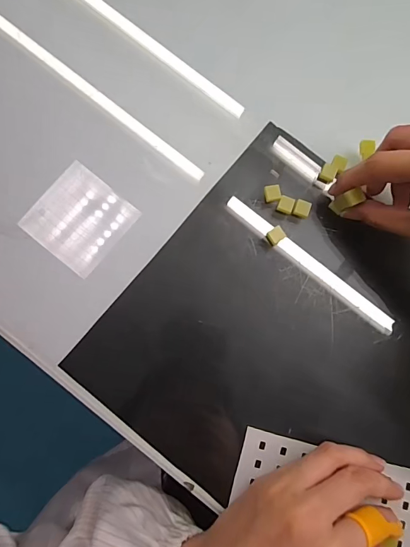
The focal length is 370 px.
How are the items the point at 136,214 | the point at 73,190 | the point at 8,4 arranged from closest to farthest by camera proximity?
the point at 8,4 → the point at 73,190 → the point at 136,214

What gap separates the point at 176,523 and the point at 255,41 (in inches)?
39.70

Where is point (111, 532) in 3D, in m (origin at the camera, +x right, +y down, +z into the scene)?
(-0.062, 0.171, 0.246)

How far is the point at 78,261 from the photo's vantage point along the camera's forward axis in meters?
2.59

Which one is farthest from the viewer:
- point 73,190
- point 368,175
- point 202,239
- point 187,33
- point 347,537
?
point 73,190

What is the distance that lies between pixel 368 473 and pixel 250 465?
0.07 m

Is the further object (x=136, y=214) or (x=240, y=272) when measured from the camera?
(x=136, y=214)

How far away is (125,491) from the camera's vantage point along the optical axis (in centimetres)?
27.4

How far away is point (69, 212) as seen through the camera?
244.3 centimetres

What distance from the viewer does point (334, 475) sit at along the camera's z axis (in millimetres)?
217

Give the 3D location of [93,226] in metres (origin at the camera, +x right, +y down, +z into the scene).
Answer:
(-0.793, -0.333, 2.630)

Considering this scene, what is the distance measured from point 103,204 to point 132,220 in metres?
0.22

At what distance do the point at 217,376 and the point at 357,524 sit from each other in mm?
353

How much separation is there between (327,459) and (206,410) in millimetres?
338

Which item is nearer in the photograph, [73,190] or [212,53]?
[212,53]

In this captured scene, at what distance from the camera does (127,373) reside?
52.9cm

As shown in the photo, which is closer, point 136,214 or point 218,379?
point 218,379

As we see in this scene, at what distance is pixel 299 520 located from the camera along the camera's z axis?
0.20m

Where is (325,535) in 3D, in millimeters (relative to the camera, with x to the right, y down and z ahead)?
(63, 136, 193)

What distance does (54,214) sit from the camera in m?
2.41

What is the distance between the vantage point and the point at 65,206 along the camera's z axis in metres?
2.39

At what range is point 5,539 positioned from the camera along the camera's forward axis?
305mm

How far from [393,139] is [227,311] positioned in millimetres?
360
